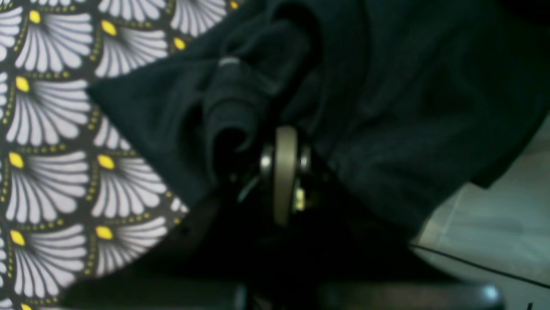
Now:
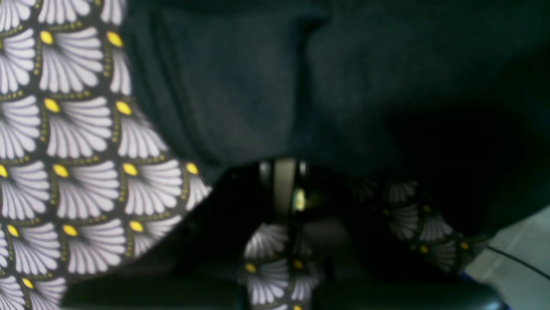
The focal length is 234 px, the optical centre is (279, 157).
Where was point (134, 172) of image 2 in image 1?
moved
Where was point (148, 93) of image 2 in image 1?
moved
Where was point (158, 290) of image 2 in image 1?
on the gripper
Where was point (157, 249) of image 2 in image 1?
on the gripper
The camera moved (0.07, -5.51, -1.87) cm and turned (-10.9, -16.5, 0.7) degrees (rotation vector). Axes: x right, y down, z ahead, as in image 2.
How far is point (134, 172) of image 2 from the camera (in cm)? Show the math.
In image 1: it moved, so can't triangulate
Depth ≈ 10.3 cm
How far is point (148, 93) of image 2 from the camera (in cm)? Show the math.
In image 1: it moved, so can't triangulate
Depth ≈ 9.8 cm
